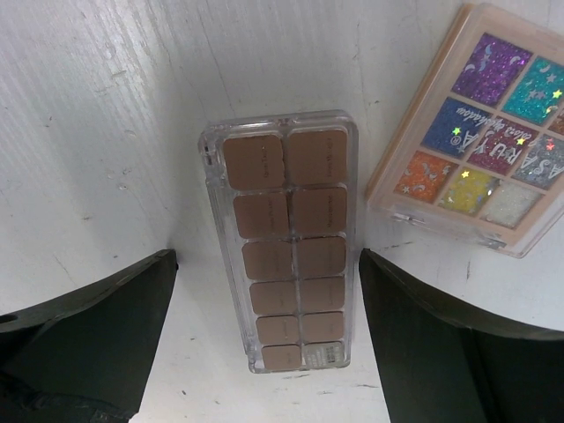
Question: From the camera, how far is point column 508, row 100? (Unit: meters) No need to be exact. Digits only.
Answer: 0.11

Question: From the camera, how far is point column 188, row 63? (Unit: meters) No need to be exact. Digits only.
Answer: 0.11

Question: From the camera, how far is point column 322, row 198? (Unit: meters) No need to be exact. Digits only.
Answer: 0.12

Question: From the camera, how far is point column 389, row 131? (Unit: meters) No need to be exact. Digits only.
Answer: 0.12

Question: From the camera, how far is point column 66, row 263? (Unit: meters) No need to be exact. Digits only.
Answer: 0.15

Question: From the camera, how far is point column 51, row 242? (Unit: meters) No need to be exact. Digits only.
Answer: 0.14

